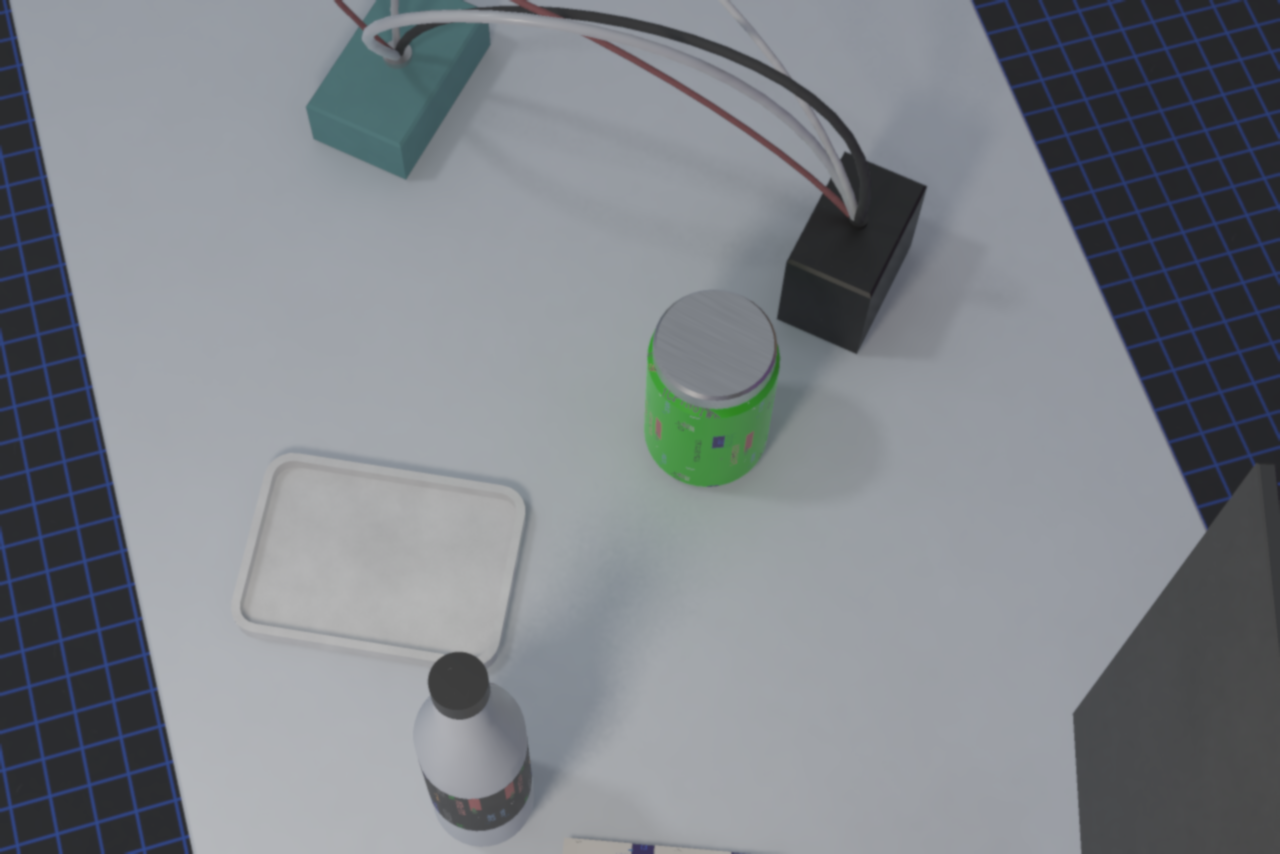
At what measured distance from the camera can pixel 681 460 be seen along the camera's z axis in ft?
4.152

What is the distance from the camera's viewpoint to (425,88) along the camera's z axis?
1.368 metres

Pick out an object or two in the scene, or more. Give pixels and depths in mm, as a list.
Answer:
- tray (379,561): 1274 mm
- jar (710,387): 1185 mm

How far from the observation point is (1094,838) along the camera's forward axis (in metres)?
1.096

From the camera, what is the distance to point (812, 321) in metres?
1.328

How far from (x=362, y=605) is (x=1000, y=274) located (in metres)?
0.474

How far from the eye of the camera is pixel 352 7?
1.447 metres

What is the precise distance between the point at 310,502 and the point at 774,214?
0.366 meters

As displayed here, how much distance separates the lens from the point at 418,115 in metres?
1.360

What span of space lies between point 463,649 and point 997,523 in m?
0.344

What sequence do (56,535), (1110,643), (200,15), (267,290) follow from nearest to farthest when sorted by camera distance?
(1110,643) → (267,290) → (200,15) → (56,535)

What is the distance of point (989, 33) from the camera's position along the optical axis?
244.6cm

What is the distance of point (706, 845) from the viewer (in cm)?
120.7

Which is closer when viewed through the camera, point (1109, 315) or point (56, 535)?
point (1109, 315)

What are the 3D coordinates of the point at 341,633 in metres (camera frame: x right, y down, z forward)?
(-0.182, 0.126, 1.254)

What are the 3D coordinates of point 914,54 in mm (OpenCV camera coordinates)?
(192, -261, 1438)

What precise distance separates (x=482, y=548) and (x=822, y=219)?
0.971ft

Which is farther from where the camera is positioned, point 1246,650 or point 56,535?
point 56,535
